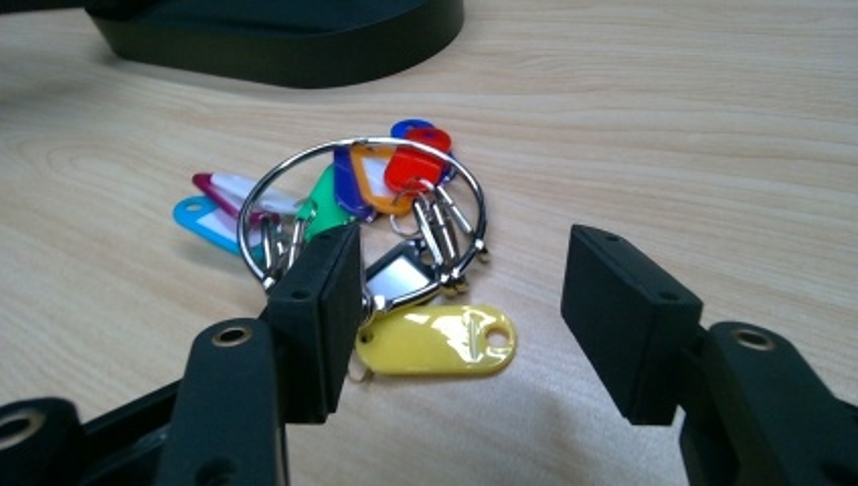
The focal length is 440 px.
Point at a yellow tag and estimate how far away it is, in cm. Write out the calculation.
Pixel: (430, 339)
Edges: (436, 306), (436, 373)
Size in pixels = 373 − 306 = 67 px
Physical size ≈ 2.0 cm
Depth = focal length × physical size ÷ size in pixels = 440 × 2.0 ÷ 67 = 13.1 cm
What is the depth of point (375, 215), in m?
0.168
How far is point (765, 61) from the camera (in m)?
0.214
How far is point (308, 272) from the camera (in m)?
0.080
